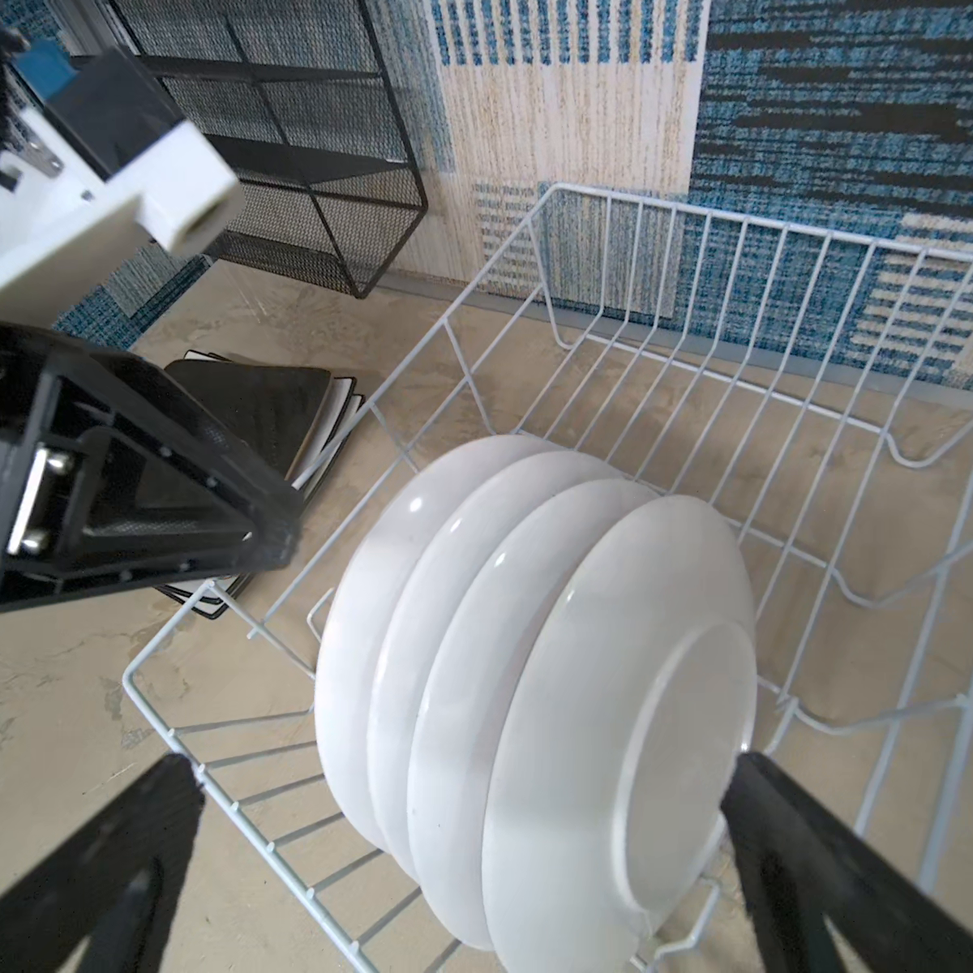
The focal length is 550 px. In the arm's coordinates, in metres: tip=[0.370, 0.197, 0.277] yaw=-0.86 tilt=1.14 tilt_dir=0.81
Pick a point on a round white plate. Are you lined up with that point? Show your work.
Round white plate: at (387, 552)
Where the gripper would land if lowered straight down: (526, 856)
Error right in the picture ≈ -0.044 m
Error up in the picture ≈ 0.093 m
Picture right, in the arm's axes = (cos(yaw), sin(yaw)) = (cos(-0.86), sin(-0.86)) = (0.652, -0.758)
Picture up, in the arm's axes = (-sin(yaw), cos(yaw)) = (0.758, 0.652)
Move = error right · picture right + error up · picture up = -0.044 · (0.652, -0.758) + 0.093 · (0.758, 0.652) = (0.042, 0.094) m
Target = tip + move = (0.370, 0.197) + (0.042, 0.094) = (0.412, 0.291) m
Distance to move = √(0.042² + 0.094²) = 0.103 m
Lined up (within 0.02 m)? 0.103 ≥ 0.02, so no
